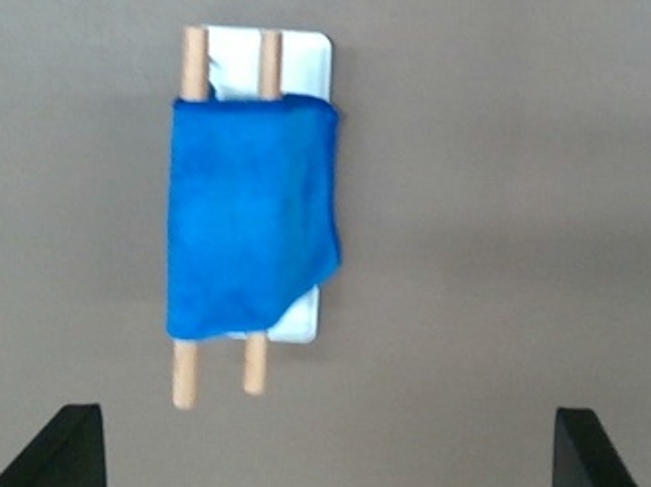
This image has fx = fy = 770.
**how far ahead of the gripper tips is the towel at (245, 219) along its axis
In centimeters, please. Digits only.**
32.0

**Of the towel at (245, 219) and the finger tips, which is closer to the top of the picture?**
the towel at (245, 219)

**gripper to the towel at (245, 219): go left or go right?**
left

